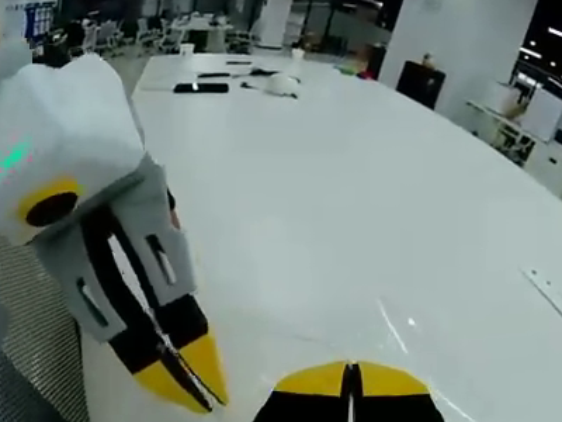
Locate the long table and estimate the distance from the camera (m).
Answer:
(460, 210), 0.477 m

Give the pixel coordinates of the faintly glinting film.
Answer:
(392, 325)

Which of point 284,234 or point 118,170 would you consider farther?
point 284,234

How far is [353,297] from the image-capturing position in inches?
11.61

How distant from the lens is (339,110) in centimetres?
82.1

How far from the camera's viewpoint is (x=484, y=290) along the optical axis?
1.041ft

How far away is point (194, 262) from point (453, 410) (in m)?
0.29

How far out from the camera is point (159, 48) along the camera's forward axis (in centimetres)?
412.8

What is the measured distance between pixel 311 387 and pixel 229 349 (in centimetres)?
17.5

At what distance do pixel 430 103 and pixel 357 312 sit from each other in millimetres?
2266

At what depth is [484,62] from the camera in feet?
5.93

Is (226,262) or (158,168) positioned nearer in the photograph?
(158,168)

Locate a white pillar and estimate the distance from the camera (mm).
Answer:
(476, 6), 1522 mm

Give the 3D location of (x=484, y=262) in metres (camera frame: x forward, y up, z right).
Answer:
(0.364, -0.079, 0.300)

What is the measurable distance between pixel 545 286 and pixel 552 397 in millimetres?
219

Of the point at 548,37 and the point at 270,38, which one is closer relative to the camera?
the point at 548,37

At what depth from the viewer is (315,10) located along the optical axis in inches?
182.53

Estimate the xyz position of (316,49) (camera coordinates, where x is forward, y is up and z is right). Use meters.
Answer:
(4.824, 2.931, 0.520)

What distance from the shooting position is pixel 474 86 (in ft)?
6.33

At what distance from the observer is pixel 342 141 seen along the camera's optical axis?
2.061 feet
